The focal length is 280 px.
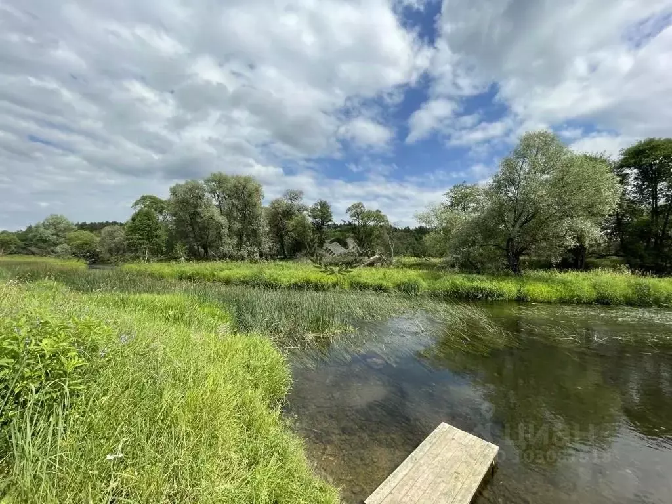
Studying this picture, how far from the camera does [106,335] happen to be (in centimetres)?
348

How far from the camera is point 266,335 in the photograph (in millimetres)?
8500

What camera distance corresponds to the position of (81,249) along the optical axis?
5344 centimetres

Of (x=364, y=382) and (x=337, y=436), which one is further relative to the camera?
(x=364, y=382)

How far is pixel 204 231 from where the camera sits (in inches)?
1602

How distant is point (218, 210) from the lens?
1549 inches

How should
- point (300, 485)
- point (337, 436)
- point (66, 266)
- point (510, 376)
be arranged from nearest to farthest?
point (300, 485) → point (337, 436) → point (510, 376) → point (66, 266)

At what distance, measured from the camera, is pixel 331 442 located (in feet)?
15.4

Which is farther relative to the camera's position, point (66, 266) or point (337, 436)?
point (66, 266)

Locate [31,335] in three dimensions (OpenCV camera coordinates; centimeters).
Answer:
(-290, 80, 269)

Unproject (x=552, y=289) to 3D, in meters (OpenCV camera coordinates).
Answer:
(12.37, 2.15, 16.08)

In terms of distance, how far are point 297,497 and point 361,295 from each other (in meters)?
12.5

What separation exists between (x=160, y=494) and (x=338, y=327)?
8307mm

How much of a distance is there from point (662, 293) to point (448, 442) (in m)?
18.3

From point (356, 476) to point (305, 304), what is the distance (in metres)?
7.46

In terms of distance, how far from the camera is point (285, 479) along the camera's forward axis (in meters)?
3.07

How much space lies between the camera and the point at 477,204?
21891 mm

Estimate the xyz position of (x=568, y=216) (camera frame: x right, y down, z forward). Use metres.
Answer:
(14.90, -2.29, 18.05)

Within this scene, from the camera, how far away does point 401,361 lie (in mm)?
8094

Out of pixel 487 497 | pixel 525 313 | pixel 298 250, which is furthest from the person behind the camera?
pixel 298 250

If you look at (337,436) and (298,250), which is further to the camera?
(298,250)

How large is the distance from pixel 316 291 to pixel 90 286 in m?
10.4

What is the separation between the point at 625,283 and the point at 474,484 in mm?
18446
